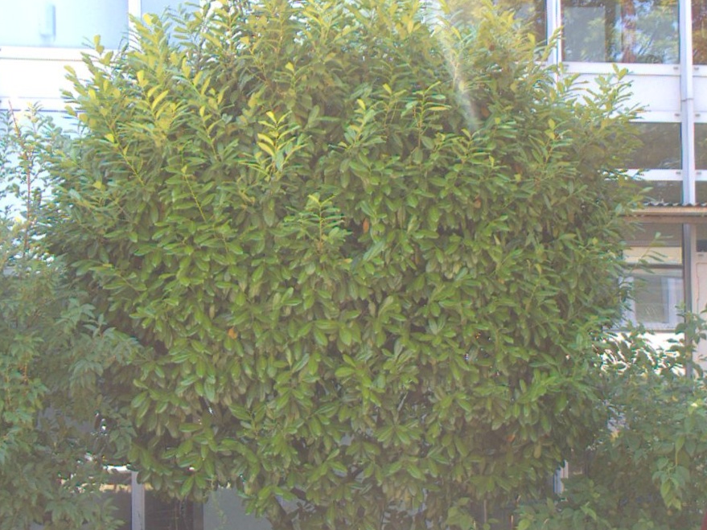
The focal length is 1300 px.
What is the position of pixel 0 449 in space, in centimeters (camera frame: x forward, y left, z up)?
(582, 160, -80)

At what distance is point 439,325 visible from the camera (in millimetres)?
6806

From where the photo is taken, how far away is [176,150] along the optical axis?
656 cm

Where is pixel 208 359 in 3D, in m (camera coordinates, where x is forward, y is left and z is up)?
(6.59, 0.74, -0.46)

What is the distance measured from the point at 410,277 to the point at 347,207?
506mm

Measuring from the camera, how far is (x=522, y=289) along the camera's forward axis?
6888 millimetres

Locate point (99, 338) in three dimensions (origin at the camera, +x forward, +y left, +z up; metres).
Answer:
(6.95, 1.36, -0.37)

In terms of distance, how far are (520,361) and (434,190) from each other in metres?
1.03

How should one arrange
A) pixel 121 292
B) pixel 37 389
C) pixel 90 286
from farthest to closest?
1. pixel 90 286
2. pixel 121 292
3. pixel 37 389

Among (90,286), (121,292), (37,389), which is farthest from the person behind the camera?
(90,286)

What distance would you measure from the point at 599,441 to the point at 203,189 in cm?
284

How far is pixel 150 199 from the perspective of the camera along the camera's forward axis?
669cm

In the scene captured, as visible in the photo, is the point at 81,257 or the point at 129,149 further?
the point at 81,257

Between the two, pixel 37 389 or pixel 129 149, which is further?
pixel 129 149

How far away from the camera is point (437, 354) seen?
6.74m

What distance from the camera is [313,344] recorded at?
6.61 metres

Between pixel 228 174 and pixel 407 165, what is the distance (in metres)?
0.90

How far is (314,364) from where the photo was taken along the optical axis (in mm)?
6544

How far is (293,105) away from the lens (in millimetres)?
6636

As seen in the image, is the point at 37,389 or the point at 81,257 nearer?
the point at 37,389

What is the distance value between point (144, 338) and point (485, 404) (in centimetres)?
192

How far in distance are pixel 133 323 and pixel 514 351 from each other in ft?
6.67

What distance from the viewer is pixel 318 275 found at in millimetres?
6376
